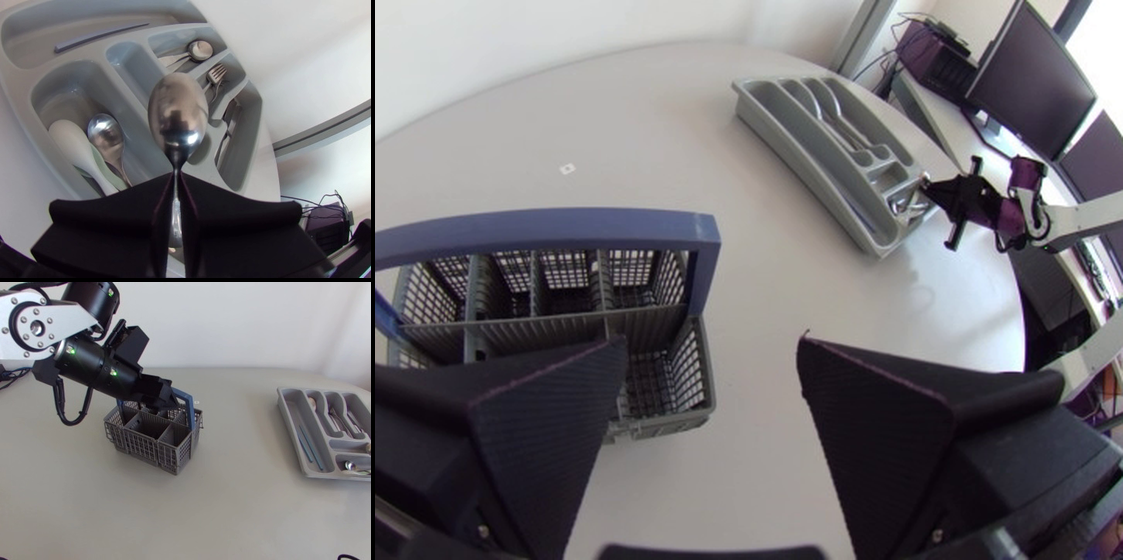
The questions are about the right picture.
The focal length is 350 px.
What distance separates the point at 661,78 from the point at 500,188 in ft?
1.177

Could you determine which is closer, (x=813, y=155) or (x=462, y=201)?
(x=462, y=201)

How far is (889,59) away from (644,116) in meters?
1.210

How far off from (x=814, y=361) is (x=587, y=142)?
456 mm

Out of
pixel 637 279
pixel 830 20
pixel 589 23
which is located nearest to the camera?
pixel 637 279

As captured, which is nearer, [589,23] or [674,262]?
[674,262]

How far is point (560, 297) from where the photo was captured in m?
0.296

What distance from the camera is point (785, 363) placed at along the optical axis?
0.370 metres

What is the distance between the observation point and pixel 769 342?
14.76 inches

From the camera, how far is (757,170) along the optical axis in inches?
19.71

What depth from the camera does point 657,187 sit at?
0.425 metres

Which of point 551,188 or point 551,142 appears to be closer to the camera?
point 551,188

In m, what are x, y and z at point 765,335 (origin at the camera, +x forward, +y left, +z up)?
(0.378, -0.018, -0.060)

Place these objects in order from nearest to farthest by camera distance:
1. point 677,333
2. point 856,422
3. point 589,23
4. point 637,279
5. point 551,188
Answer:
point 856,422 < point 677,333 < point 637,279 < point 551,188 < point 589,23

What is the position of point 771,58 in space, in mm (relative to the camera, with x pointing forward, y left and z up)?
(727, -67, 528)

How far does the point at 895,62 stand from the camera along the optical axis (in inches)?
43.77

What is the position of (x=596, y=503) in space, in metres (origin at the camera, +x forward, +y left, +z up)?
(0.242, 0.125, -0.199)

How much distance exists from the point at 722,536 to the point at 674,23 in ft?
2.864

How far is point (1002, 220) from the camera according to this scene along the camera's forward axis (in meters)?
0.429

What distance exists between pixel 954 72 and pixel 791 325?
1.246 metres

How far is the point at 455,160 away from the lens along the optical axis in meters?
0.335

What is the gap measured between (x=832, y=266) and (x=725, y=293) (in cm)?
15.8

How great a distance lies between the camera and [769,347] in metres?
0.372
